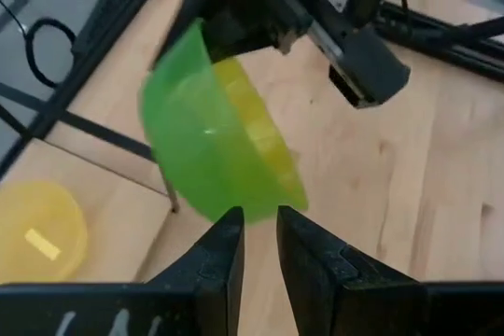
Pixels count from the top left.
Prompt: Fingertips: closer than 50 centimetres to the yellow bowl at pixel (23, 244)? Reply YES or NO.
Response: YES

